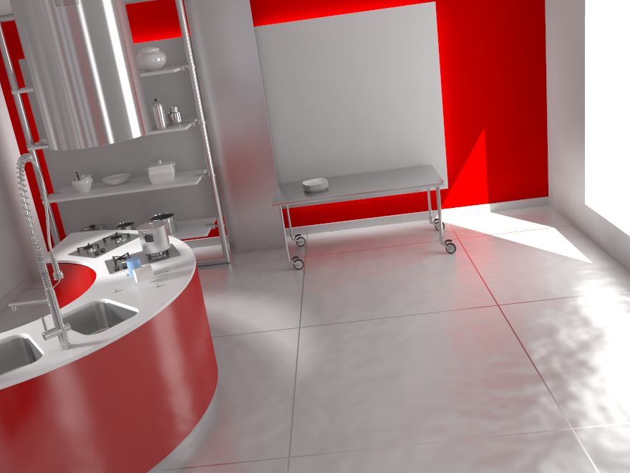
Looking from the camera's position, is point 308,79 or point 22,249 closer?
point 308,79

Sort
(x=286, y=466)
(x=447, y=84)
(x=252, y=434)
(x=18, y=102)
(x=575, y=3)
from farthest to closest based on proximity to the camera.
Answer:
1. (x=447, y=84)
2. (x=18, y=102)
3. (x=575, y=3)
4. (x=252, y=434)
5. (x=286, y=466)

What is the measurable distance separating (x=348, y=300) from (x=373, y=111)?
2034mm

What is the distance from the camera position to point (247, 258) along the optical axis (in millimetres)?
6440

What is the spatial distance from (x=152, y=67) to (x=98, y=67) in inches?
82.2

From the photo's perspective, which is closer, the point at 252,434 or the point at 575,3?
the point at 252,434

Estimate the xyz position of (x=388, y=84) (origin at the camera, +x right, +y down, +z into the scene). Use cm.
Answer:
(71, -147, 610)

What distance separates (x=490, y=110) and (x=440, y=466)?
13.9 ft

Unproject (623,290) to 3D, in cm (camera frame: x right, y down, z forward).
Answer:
(229, 40, 472)

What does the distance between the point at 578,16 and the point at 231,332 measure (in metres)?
3.91

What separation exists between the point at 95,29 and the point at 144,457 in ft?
7.83

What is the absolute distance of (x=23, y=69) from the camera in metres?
6.11

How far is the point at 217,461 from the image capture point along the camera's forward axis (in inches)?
137

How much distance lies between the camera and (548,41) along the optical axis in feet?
20.2

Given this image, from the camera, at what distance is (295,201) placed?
5703 millimetres

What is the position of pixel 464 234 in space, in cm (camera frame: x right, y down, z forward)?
(147, -2, 626)

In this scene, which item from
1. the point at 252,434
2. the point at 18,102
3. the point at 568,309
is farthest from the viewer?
the point at 18,102

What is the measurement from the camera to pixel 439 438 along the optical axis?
11.2 ft

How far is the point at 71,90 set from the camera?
3.68 m

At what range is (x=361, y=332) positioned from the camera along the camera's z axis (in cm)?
465

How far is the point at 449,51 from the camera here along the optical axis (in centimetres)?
628

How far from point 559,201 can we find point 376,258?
6.65ft

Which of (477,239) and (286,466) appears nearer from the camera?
(286,466)
